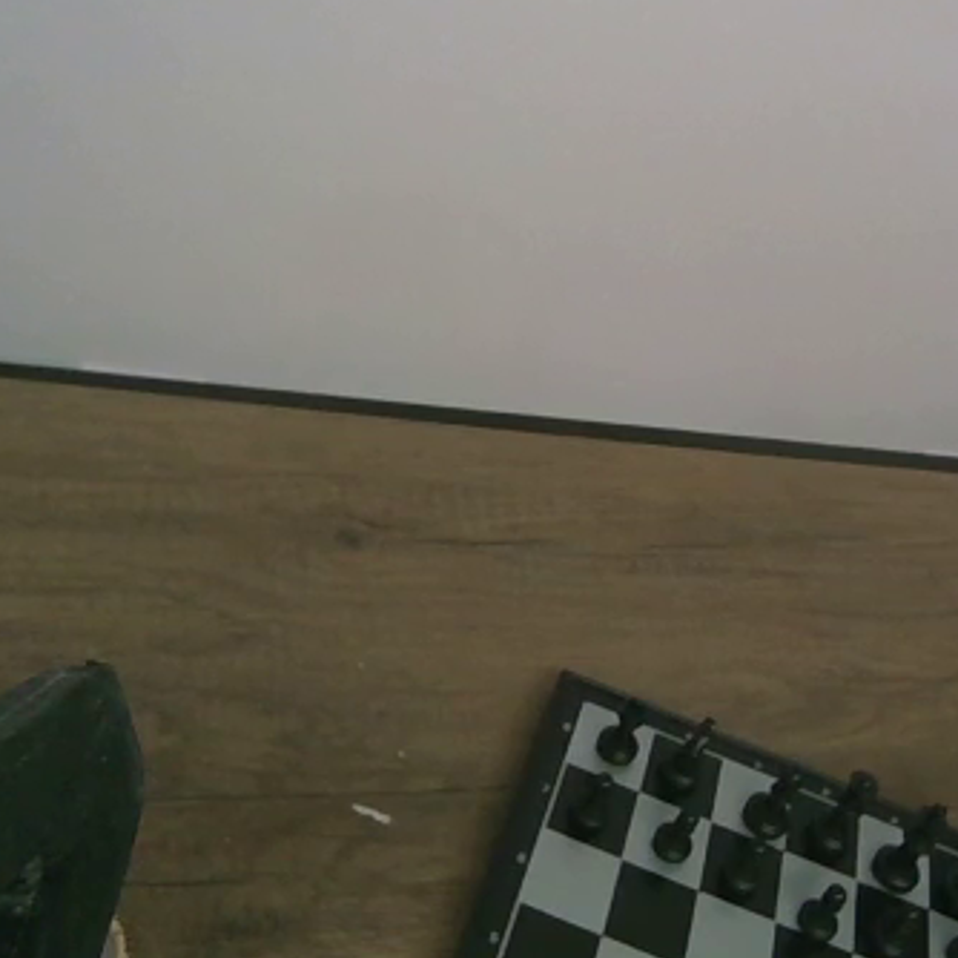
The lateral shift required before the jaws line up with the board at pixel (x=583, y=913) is 0.9 in to the left.
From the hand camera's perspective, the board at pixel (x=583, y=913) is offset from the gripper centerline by 11.5 in down.
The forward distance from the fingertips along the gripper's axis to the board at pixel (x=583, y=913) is 8.0 in.
